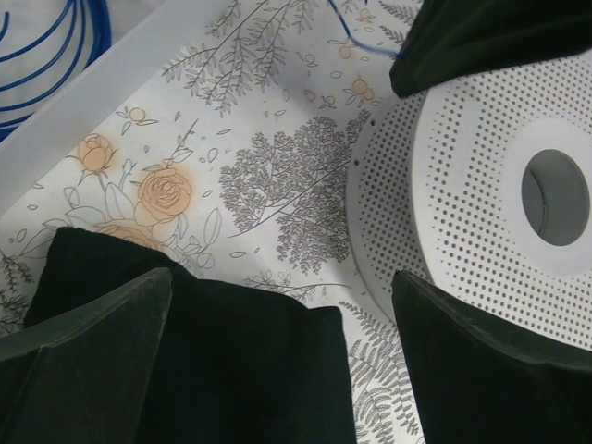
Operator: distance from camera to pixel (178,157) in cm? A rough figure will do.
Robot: About 21 centimetres
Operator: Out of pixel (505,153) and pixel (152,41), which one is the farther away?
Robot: Pixel (505,153)
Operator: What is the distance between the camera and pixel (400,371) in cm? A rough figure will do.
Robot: About 25 centimetres
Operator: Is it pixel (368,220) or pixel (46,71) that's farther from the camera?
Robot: Pixel (368,220)
